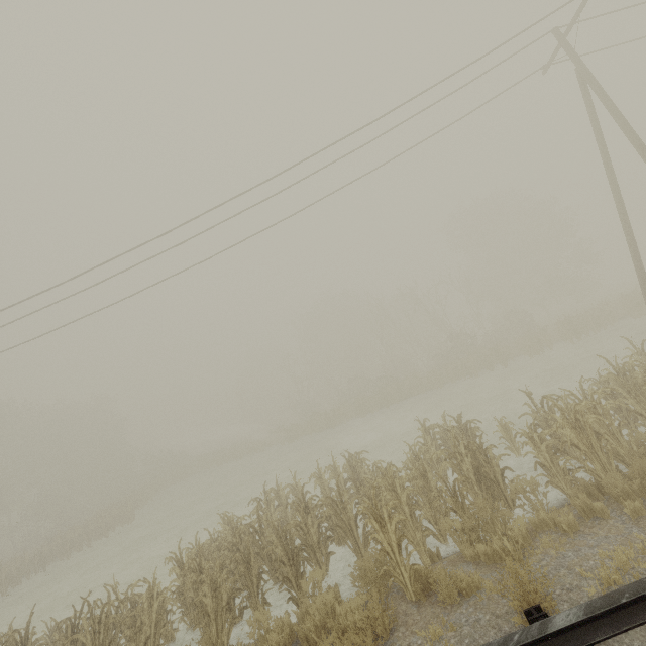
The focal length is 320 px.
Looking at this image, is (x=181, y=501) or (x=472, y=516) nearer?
(x=472, y=516)

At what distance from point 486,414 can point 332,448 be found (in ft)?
36.0

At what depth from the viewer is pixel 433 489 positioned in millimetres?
7547

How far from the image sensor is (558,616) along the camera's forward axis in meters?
3.02

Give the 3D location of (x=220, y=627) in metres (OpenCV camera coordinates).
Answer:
(-1.97, 5.87, 6.23)

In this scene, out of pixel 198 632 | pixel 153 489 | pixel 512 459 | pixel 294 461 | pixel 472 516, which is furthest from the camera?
pixel 153 489

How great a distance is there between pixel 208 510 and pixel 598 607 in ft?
72.1

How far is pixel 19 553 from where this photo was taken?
32344mm

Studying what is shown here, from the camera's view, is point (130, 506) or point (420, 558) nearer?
point (420, 558)

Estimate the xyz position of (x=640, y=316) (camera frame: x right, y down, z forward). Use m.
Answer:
(20.67, -0.43, 21.03)

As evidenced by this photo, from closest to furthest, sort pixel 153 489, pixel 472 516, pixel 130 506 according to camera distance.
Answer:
1. pixel 472 516
2. pixel 130 506
3. pixel 153 489

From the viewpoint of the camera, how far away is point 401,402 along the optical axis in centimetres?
2914

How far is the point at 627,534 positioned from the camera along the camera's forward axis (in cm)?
480

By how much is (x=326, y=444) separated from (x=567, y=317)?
2004 cm

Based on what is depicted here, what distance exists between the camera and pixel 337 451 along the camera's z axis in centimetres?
2098

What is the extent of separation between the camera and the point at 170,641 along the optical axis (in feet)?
24.6

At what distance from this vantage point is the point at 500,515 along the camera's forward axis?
5922mm

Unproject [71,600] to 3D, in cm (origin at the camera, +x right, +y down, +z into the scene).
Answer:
(-1143, 1257, 1466)

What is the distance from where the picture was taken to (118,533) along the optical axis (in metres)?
24.6

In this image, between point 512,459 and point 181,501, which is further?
point 181,501

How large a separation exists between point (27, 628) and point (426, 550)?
8.69m

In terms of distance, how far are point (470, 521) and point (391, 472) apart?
6.80 feet
